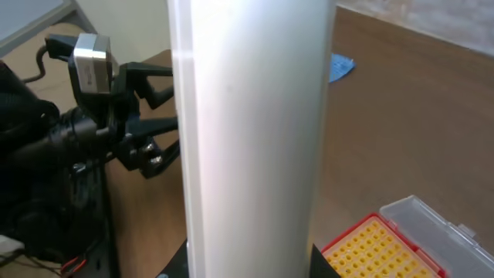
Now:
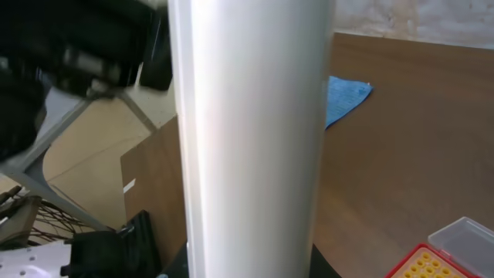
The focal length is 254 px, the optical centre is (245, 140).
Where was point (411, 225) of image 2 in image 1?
[365, 198]
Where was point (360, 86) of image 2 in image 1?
[343, 61]
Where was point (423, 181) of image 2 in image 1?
[384, 159]
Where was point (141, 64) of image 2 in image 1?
moved
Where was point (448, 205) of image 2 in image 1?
[401, 183]
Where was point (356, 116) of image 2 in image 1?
[333, 89]
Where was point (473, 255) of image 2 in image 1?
[412, 229]
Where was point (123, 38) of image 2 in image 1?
moved
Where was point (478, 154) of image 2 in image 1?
[436, 143]
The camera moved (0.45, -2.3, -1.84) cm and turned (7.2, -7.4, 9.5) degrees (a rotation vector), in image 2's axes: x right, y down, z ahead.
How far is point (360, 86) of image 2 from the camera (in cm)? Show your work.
Same point in image 1: (343, 61)
Lens distortion: small
Corrected for the turn = (343, 61) rotated by (-7.2, 7.4, -9.5) degrees = (366, 73)
Shift in y = 73 − 86 = -13 px
Pixels from centre = 73 − 140 = -67 px
Depth = (focal length × move down − pixels from centre × move ahead) / shift = (254 × (-2.3) − (-67) × (-1.84)) / (-13) = (-584.2 − 123.28) / (-13) = -707.48 / (-13) = 54.4 cm
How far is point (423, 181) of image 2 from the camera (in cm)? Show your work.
Same point in image 1: (384, 159)
Lens distortion: small
Corrected for the turn = (384, 159) rotated by (-7.2, 7.4, -9.5) degrees = (436, 166)
Shift in y = 166 − 181 = -15 px
Pixels from centre = 166 − 140 = 26 px
Depth = (focal length × move down − pixels from centre × move ahead) / shift = (254 × (-2.3) − 26 × (-1.84)) / (-15) = (-584.2 − (-47.84)) / (-15) = -536.36 / (-15) = 35.8 cm
